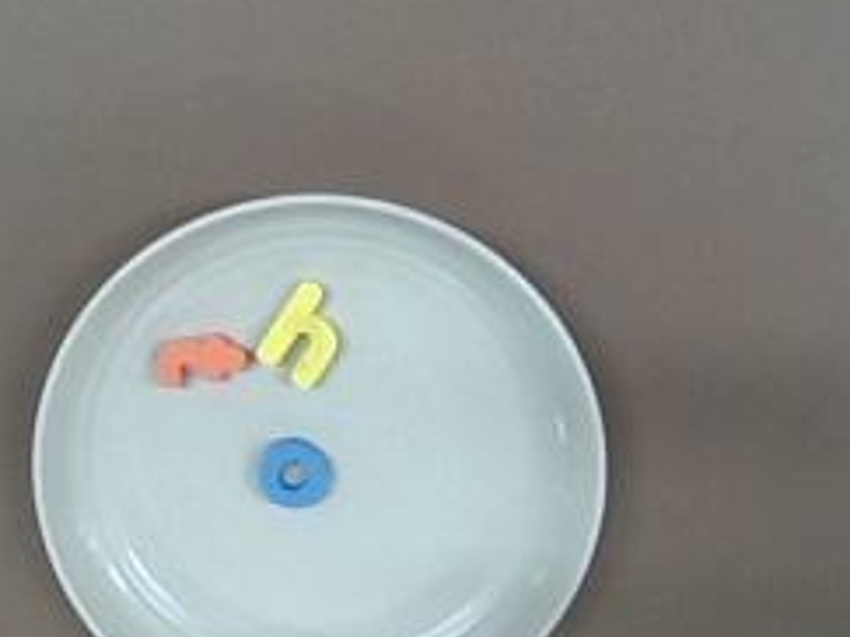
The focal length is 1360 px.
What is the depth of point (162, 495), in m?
0.493
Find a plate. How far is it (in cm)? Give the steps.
Pixel: (320, 449)
Edges: (33, 469), (603, 469)
Span in pixels = 603 - 33 = 570 px
Actual span ≈ 19.9 cm
Distance from the camera = focal length * actual span / span in pixels = 1360 * 19.9 / 570 = 47.5 cm
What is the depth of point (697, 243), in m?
0.478
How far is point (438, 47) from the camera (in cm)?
45.9
